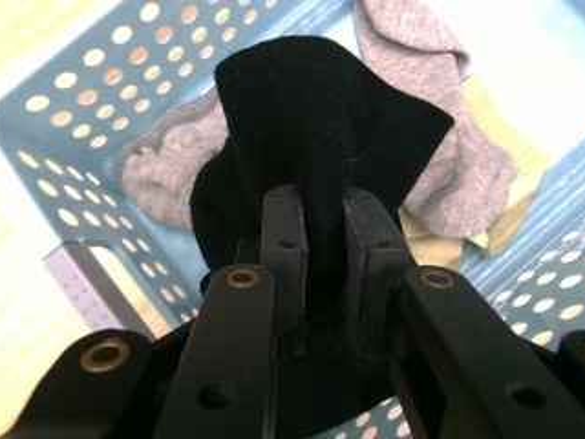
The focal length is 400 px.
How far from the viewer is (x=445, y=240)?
20.9 cm

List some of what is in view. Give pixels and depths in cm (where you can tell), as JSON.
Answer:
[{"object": "black sock", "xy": [319, 138]}, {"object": "yellowish sock", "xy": [527, 160], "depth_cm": 21.3}, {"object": "grey sock", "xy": [465, 171], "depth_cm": 19.6}]

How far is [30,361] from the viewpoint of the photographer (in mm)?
222

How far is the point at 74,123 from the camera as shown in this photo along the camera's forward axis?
0.187m

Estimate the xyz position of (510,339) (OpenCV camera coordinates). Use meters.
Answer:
(0.033, 0.018, 0.060)

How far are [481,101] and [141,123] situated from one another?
7.40 inches

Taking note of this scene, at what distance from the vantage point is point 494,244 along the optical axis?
0.210 meters

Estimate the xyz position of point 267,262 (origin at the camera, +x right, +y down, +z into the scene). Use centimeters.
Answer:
(-0.5, 0.9, 8.3)

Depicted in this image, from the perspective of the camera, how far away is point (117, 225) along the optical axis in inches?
7.57

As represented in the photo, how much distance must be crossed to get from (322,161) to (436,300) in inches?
2.13

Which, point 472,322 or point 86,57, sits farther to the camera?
point 86,57

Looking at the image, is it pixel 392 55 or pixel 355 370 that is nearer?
pixel 355 370

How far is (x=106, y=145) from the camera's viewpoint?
0.216 meters

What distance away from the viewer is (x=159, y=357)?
0.065 m

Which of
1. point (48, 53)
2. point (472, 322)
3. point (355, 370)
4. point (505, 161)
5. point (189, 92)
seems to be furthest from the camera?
point (189, 92)

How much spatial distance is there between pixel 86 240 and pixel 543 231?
22.6 centimetres

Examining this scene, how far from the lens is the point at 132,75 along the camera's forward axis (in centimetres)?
18.9

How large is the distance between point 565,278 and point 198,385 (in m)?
0.172
